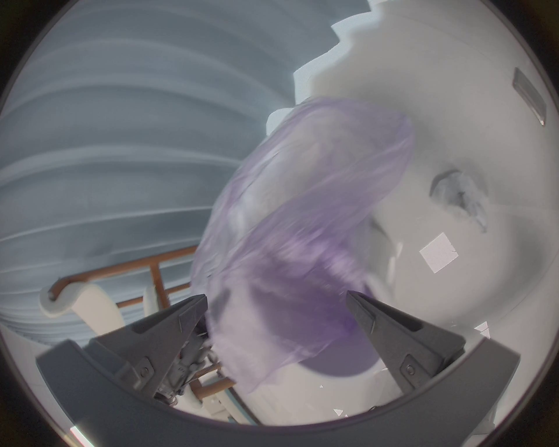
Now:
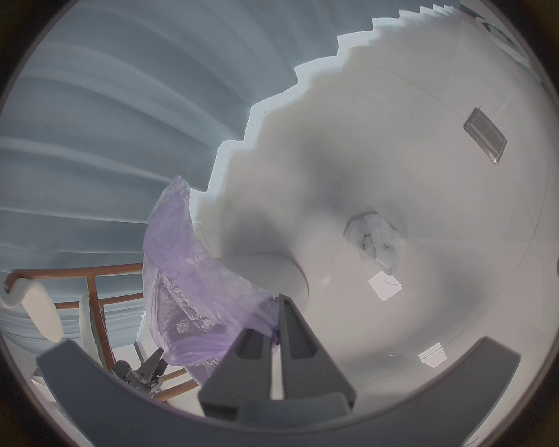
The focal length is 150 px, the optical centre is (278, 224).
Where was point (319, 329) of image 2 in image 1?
[403, 300]
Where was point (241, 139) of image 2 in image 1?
[293, 105]
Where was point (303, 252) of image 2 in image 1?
[388, 218]
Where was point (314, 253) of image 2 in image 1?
[400, 218]
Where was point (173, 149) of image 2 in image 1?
[224, 128]
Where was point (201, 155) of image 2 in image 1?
[253, 130]
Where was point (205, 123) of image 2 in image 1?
[254, 94]
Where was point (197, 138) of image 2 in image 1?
[246, 113]
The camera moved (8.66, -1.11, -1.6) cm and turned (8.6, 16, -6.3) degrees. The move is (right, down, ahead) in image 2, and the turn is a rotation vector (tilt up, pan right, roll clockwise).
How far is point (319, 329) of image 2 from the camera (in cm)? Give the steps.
In image 1: (403, 300)
Lens distortion: too large to triangulate
Depth ~ 30.3 cm
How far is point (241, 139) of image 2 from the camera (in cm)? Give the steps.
In image 1: (293, 105)
Lens distortion: too large to triangulate
Depth ~ 41.3 cm
